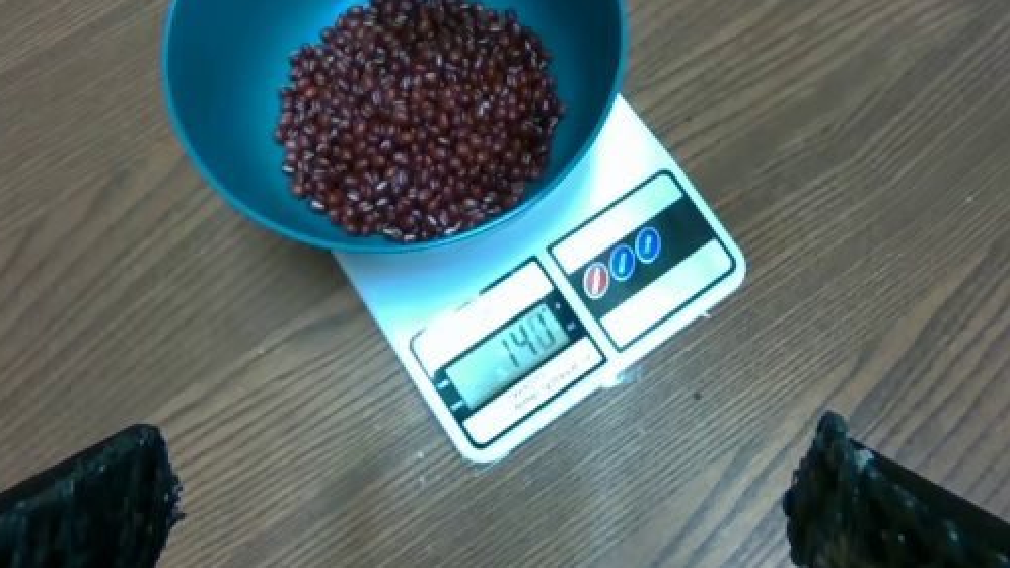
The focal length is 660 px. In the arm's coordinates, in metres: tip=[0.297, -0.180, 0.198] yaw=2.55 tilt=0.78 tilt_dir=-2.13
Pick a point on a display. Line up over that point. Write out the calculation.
Display: pixel (530, 339)
Where the gripper would land: (507, 455)
Error right in the image: about 0.010 m
Error up in the image: about 0.049 m
Image right, in the arm's axes = (cos(yaw), sin(yaw)) = (cos(2.55), sin(2.55)) = (-0.830, 0.558)
Image up, in the arm's axes = (-sin(yaw), cos(yaw)) = (-0.558, -0.830)
Move = error right * image right + error up * image up = 0.010 * (-0.830, 0.558) + 0.049 * (-0.558, -0.830) = (-0.036, -0.035) m
Goal = tip + move = (0.297, -0.180) + (-0.036, -0.035) = (0.261, -0.215) m
Distance to move = sqrt((-0.036)^2 + (-0.035)^2) = 0.050 m
Lined up already (within 0.02 m)? 0.050 >= 0.02, so no
